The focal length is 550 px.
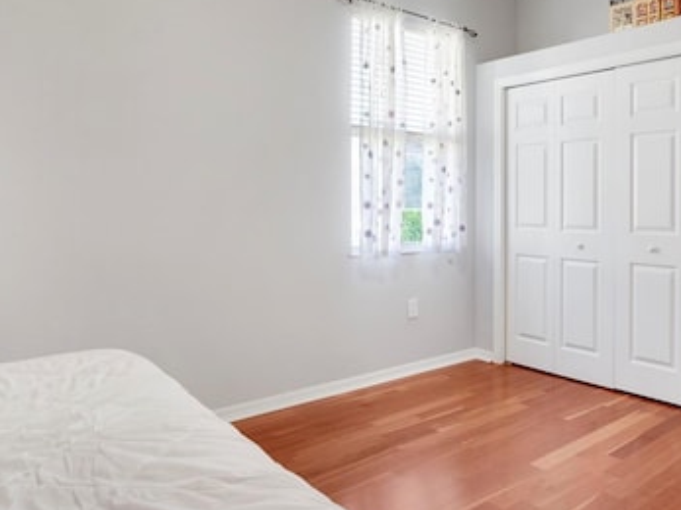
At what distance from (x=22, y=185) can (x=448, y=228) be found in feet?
7.82

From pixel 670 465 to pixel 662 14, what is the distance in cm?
244

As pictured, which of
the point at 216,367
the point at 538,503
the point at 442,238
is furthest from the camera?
the point at 442,238

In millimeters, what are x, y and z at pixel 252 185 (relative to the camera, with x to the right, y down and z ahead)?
(-448, -390, 3105)

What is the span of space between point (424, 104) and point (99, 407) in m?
2.79

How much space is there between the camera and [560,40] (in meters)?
3.80

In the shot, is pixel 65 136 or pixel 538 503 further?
pixel 65 136

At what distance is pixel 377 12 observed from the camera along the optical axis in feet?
11.0

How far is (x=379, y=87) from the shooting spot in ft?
11.2

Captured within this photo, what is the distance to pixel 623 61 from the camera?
2908 mm

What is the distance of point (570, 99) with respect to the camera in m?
3.29

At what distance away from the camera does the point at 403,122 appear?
3.55 meters

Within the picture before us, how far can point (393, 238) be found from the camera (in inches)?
139

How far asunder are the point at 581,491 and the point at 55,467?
5.97 feet

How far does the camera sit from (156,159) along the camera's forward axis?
2855 millimetres

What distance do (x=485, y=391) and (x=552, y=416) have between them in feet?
1.73

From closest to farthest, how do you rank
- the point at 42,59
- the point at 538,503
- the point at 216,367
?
the point at 538,503, the point at 42,59, the point at 216,367

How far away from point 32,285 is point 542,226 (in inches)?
111

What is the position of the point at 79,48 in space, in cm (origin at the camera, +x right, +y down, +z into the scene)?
(-113, -94, 265)

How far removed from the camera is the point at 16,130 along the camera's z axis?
257 centimetres

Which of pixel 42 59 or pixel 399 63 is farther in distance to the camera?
pixel 399 63

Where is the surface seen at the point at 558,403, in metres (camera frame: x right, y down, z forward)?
(1.26, 0.85, 3.07)
